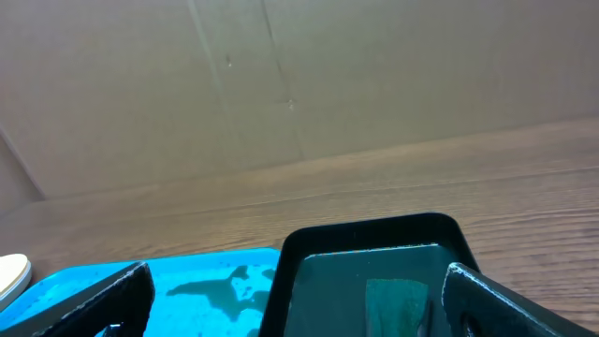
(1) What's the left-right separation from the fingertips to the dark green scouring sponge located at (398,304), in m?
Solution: Approximately 0.084 metres right.
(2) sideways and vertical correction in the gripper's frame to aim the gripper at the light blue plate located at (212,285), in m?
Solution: Move 0.105 metres left and 0.217 metres down.
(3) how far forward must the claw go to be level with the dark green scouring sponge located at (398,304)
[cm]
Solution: I'd say 11.0 centimetres.
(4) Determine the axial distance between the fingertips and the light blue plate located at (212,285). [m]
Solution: About 0.207 metres.
